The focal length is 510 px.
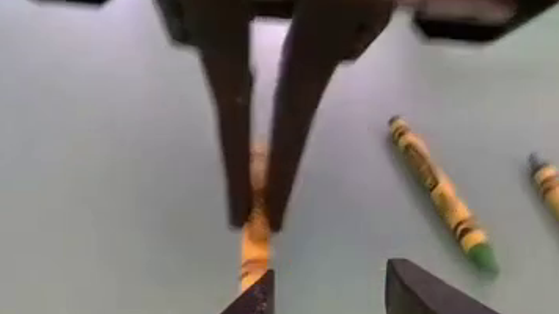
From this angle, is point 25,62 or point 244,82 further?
point 25,62

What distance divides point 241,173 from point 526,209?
0.123 meters

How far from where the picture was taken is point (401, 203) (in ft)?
0.694

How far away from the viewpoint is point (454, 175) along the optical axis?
225 millimetres

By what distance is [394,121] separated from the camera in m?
0.244

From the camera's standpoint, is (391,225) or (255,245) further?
(391,225)

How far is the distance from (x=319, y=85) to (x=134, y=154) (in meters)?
0.113

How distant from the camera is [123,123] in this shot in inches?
10.08

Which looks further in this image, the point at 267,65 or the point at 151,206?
the point at 267,65

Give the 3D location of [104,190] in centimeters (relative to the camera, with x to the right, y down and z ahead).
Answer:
(-7.6, 1.5, 21.9)

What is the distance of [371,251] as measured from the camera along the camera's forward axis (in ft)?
0.629

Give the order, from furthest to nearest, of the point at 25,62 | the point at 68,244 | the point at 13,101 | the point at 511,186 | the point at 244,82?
1. the point at 25,62
2. the point at 13,101
3. the point at 511,186
4. the point at 68,244
5. the point at 244,82

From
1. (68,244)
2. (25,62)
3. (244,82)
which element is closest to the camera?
(244,82)

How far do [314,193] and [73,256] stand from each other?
100 mm

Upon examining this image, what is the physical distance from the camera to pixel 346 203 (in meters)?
0.212

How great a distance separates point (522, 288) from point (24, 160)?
217mm

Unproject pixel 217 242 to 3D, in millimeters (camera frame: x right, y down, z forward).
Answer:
(-24, 34, 196)

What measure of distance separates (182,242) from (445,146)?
129mm

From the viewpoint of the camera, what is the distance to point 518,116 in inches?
10.15

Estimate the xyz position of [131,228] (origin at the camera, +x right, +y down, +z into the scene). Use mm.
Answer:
(-60, 29, 202)

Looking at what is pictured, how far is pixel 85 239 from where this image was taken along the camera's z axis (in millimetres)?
198

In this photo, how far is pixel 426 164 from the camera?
219mm

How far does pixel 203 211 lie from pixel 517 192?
133mm
